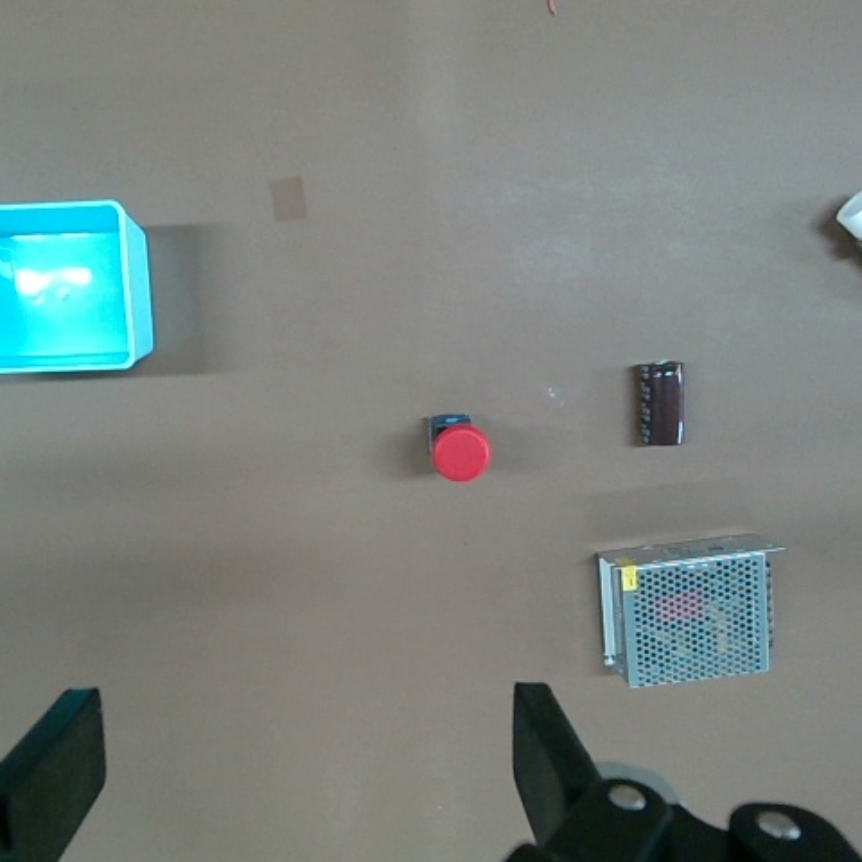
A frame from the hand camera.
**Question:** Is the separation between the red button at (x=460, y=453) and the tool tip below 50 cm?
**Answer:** yes

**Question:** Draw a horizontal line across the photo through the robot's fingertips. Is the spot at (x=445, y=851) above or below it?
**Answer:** below

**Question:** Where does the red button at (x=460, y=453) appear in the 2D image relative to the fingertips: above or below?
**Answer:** above

